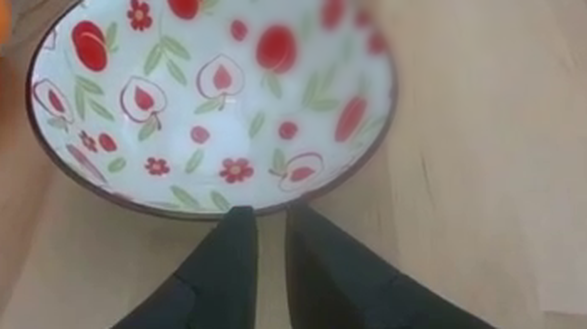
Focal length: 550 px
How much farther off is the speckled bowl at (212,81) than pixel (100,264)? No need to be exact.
About 0.04 m.
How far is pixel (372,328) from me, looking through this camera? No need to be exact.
About 0.07 m.
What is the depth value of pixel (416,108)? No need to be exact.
About 0.25 m.
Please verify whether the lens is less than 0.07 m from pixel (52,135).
No.
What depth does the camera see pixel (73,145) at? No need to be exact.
About 0.17 m.
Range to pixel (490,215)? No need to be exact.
About 0.22 m.
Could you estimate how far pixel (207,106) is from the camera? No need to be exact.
About 0.23 m.
